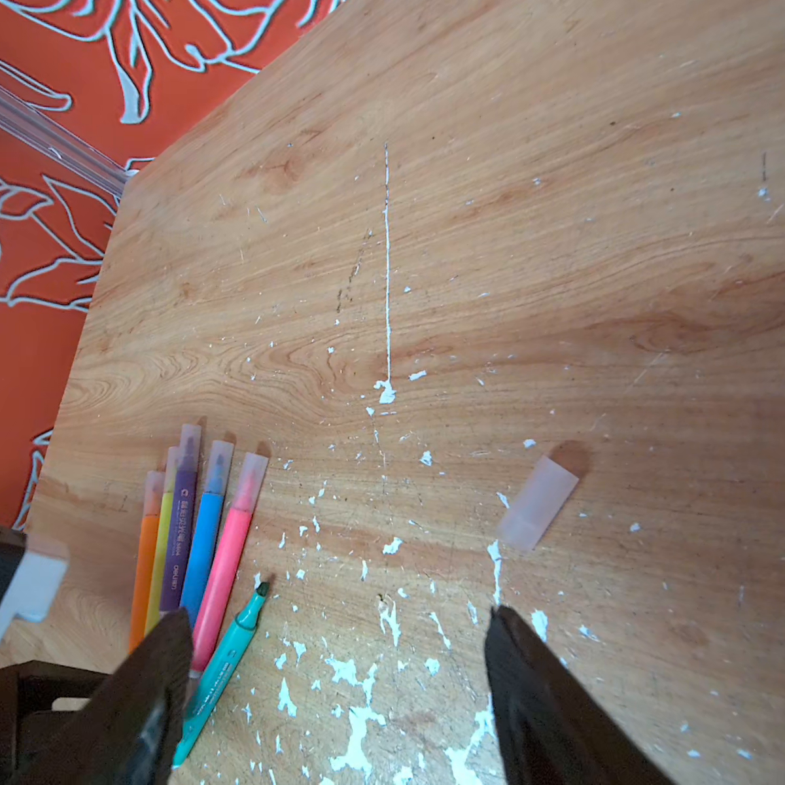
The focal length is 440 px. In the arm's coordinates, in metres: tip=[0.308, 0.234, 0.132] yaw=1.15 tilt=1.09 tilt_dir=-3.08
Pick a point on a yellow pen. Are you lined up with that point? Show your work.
Yellow pen: at (173, 453)
Where the gripper would land if lowered vertically: (530, 614)
Error right in the picture ≈ -0.261 m
Error up in the picture ≈ 0.108 m
Picture right, in the arm's axes = (cos(yaw), sin(yaw)) = (cos(1.15), sin(1.15)) = (0.408, 0.913)
Picture up, in the arm's axes = (-sin(yaw), cos(yaw)) = (-0.913, 0.408)
Move = error right × picture right + error up × picture up = -0.261 × (0.408, 0.913) + 0.108 × (-0.913, 0.408) = (-0.205, -0.194) m
Goal = tip + move = (0.308, 0.234) + (-0.205, -0.194) = (0.103, 0.040) m
Distance to move = √((-0.205)² + (-0.194)²) = 0.282 m
Lined up (within 0.02 m)? 0.282 ≥ 0.02, so no
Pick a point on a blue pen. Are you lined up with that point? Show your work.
Blue pen: at (220, 448)
Where the gripper would land if lowered vertically: (530, 614)
Error right in the picture ≈ -0.201 m
Error up in the picture ≈ 0.101 m
Picture right, in the arm's axes = (cos(yaw), sin(yaw)) = (cos(1.15), sin(1.15)) = (0.408, 0.913)
Picture up, in the arm's axes = (-sin(yaw), cos(yaw)) = (-0.913, 0.408)
Move = error right × picture right + error up × picture up = -0.201 × (0.408, 0.913) + 0.101 × (-0.913, 0.408) = (-0.174, -0.142) m
Goal = tip + move = (0.308, 0.234) + (-0.174, -0.142) = (0.134, 0.092) m
Distance to move = √((-0.174)² + (-0.142)²) = 0.225 m
Lined up (within 0.02 m)? 0.225 ≥ 0.02, so no
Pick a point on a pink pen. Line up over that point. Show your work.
Pink pen: at (225, 565)
Where the gripper would land if lowered vertically: (530, 614)
Error right in the picture ≈ -0.186 m
Error up in the picture ≈ 0.025 m
Picture right, in the arm's axes = (cos(yaw), sin(yaw)) = (cos(1.15), sin(1.15)) = (0.408, 0.913)
Picture up, in the arm's axes = (-sin(yaw), cos(yaw)) = (-0.913, 0.408)
Move = error right × picture right + error up × picture up = -0.186 × (0.408, 0.913) + 0.025 × (-0.913, 0.408) = (-0.099, -0.160) m
Goal = tip + move = (0.308, 0.234) + (-0.099, -0.160) = (0.209, 0.074) m
Distance to move = √((-0.099)² + (-0.160)²) = 0.188 m
Lined up before moving (within 0.02 m)? 0.188 ≥ 0.02, so no
